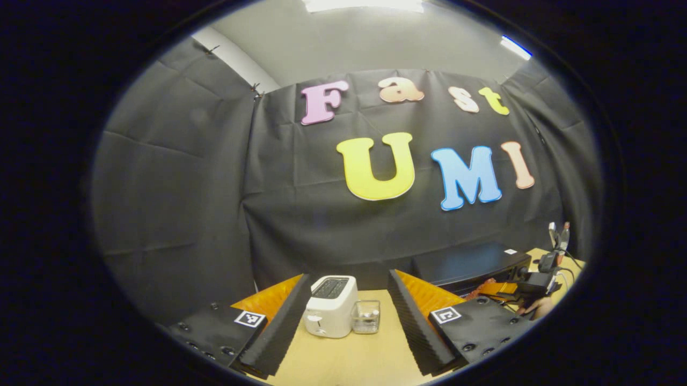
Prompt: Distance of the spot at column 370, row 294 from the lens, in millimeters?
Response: 624 millimeters

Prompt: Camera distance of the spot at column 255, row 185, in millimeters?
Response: 778 millimeters

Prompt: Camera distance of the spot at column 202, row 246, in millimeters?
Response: 464 millimeters

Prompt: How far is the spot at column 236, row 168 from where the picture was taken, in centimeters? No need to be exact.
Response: 74 centimeters

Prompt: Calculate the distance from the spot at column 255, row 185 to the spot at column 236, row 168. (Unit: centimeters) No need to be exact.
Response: 15 centimeters

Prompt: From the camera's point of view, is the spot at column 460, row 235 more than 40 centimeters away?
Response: yes

